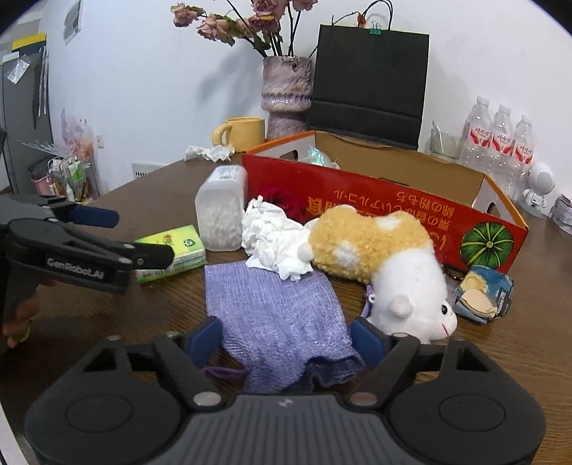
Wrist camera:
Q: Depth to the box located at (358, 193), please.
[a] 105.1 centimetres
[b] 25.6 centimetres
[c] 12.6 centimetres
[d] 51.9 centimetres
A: [b] 25.6 centimetres
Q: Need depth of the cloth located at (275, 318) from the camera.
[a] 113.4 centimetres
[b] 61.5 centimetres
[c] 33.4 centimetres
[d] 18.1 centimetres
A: [d] 18.1 centimetres
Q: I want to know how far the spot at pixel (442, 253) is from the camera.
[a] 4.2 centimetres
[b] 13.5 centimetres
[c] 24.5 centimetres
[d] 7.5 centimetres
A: [c] 24.5 centimetres
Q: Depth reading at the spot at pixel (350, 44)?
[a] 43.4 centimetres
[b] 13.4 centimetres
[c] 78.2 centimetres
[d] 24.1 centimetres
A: [a] 43.4 centimetres
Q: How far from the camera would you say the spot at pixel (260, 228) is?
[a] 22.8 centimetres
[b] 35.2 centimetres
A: [a] 22.8 centimetres
